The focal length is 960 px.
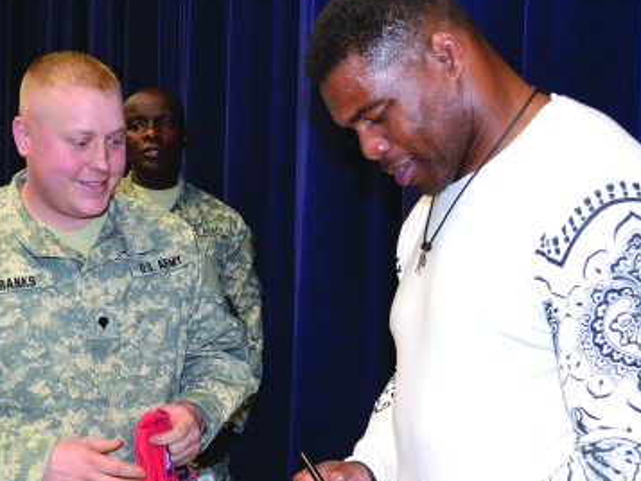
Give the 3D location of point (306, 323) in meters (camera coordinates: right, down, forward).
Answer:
(-0.04, 0.24, 2.78)

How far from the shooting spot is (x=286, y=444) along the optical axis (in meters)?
3.28

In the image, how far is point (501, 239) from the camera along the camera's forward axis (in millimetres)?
1305

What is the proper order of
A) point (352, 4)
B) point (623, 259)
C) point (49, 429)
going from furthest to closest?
point (49, 429)
point (352, 4)
point (623, 259)

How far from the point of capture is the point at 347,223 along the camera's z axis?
275cm

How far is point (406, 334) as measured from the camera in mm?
1493

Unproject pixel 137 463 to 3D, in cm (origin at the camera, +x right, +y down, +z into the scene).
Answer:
(-34, 42, 177)

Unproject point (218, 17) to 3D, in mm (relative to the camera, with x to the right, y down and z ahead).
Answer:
(-372, -808, 3501)

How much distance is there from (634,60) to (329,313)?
118 cm

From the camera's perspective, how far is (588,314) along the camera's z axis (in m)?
1.15

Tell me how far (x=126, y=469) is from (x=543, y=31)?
4.04 feet

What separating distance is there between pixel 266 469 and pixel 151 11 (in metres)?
1.94

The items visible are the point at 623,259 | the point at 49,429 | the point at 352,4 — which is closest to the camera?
the point at 623,259

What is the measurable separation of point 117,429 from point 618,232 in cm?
109

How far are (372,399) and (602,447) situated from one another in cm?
169

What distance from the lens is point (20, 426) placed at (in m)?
1.78

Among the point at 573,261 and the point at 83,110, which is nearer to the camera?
the point at 573,261

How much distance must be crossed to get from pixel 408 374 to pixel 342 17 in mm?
539

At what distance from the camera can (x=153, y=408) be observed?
6.18 feet

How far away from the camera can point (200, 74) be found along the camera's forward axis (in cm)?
356

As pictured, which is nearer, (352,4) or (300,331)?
(352,4)

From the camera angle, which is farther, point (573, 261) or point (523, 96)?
point (523, 96)

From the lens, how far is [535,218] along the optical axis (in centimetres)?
126
